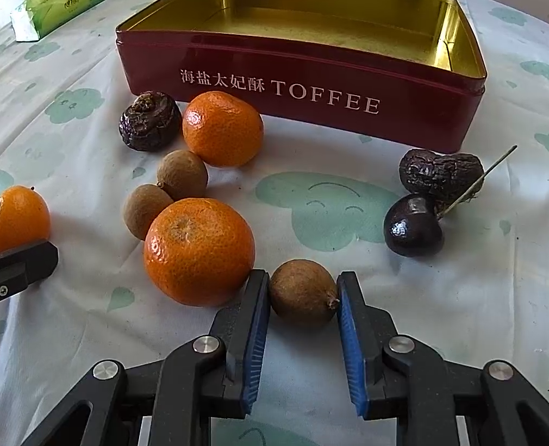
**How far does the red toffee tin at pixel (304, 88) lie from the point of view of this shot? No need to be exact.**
About 170 mm.

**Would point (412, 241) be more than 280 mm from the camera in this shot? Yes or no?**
No.

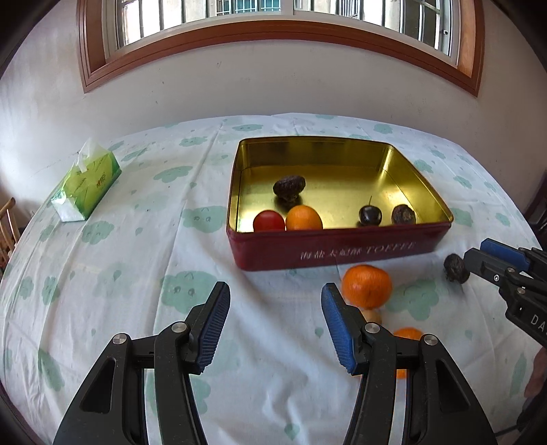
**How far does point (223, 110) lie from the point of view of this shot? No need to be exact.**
About 572 mm.

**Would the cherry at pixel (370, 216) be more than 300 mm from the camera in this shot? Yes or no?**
No.

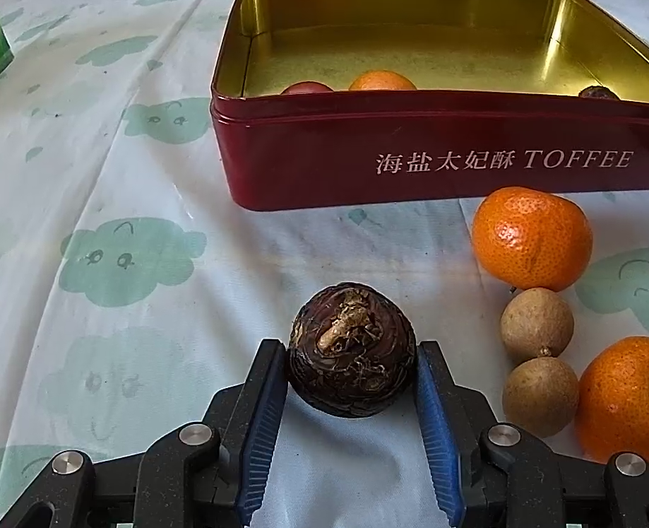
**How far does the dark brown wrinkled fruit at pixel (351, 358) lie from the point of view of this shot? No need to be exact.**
About 109 mm.

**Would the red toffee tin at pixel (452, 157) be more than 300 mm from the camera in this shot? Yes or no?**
No.

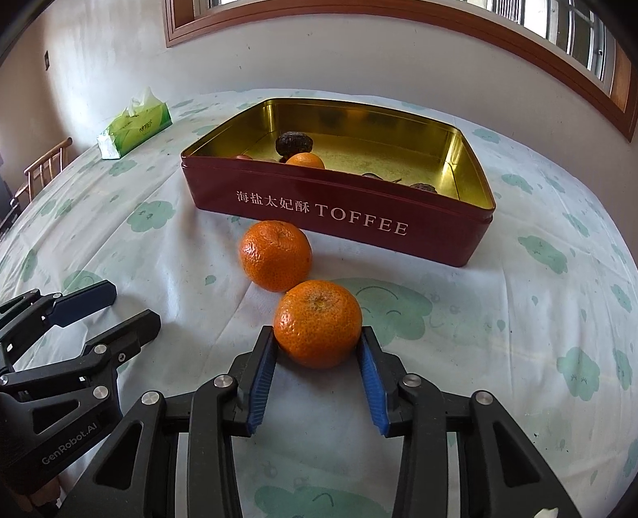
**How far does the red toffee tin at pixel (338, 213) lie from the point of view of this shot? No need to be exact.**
About 160 mm.

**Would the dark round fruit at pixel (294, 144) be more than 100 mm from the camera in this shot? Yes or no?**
Yes.

